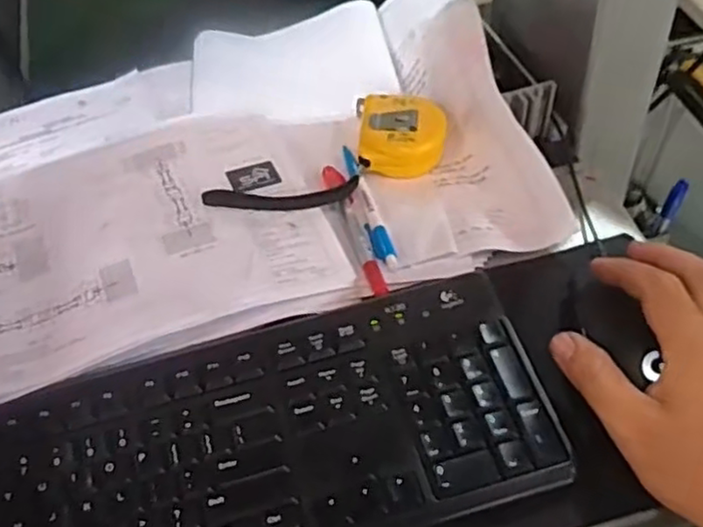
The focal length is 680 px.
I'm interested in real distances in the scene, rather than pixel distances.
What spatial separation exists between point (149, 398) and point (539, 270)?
26.2 centimetres

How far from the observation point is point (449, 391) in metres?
0.387

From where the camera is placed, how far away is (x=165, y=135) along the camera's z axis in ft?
1.804

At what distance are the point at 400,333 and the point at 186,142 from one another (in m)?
0.244

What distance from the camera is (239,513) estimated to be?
0.351 meters

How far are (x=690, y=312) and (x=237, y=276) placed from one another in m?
0.261

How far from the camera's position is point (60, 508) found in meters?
0.358

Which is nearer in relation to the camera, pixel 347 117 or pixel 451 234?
pixel 451 234

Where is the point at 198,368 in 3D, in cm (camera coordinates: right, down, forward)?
(-9.3, 6.4, 40.7)

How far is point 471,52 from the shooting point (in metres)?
0.535

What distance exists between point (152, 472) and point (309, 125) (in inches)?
12.52

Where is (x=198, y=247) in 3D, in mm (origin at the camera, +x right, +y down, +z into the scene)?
(-102, -10, 457)

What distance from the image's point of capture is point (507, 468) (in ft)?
1.170

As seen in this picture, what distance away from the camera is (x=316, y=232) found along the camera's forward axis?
472mm

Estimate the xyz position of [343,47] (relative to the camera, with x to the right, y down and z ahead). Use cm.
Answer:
(-0.8, -18.1, 61.0)

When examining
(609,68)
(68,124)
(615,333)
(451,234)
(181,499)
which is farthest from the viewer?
(68,124)

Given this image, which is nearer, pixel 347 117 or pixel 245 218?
pixel 245 218

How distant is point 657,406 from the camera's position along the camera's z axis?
1.129ft

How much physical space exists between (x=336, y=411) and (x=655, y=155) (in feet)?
4.684

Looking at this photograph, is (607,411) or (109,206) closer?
(607,411)

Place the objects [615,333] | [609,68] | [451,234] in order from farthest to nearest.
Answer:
1. [609,68]
2. [451,234]
3. [615,333]

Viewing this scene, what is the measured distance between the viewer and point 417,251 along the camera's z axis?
46.3 centimetres

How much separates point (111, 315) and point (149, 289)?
0.094 ft
